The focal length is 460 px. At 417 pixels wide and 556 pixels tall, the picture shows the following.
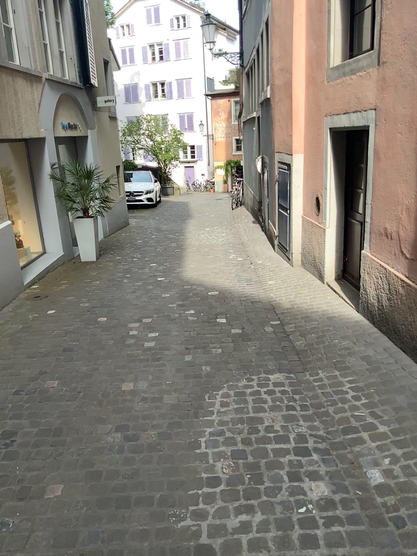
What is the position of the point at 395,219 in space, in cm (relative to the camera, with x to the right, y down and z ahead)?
(138, -39, 338)

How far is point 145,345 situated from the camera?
390 centimetres

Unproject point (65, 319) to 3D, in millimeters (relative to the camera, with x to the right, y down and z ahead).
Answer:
(-1405, 468, 4551)

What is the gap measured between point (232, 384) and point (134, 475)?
1059 millimetres

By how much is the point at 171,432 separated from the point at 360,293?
2295 millimetres

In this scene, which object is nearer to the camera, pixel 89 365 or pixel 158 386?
pixel 158 386

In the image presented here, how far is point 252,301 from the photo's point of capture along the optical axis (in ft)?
16.1

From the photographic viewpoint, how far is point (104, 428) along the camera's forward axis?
271cm

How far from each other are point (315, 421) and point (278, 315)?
183 cm

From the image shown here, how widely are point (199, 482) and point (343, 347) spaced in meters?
1.79

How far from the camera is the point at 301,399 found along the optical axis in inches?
116

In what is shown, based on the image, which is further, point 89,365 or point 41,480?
point 89,365

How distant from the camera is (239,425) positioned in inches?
106

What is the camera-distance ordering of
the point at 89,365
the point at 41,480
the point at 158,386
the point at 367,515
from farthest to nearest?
the point at 89,365, the point at 158,386, the point at 41,480, the point at 367,515

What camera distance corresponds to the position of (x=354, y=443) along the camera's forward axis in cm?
248

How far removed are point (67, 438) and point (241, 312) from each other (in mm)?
2347

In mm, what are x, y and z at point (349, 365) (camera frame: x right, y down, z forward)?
(1018, 666, 3305)

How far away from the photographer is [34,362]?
3.61 metres

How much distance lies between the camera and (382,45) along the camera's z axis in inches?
132

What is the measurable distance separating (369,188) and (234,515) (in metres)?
2.74

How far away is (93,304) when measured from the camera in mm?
4996

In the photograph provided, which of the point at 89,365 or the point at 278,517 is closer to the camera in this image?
the point at 278,517

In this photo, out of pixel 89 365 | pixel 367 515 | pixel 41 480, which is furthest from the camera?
pixel 89 365
